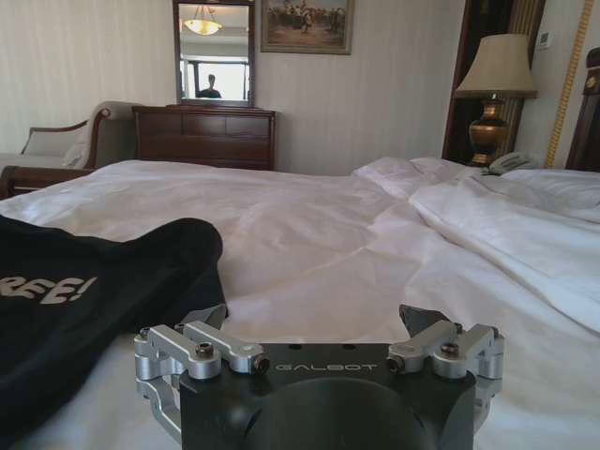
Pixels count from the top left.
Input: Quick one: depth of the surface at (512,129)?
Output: roughly 224 cm
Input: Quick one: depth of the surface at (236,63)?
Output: roughly 321 cm
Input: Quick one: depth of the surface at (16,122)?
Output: roughly 343 cm
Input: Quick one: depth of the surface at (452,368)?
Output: roughly 13 cm
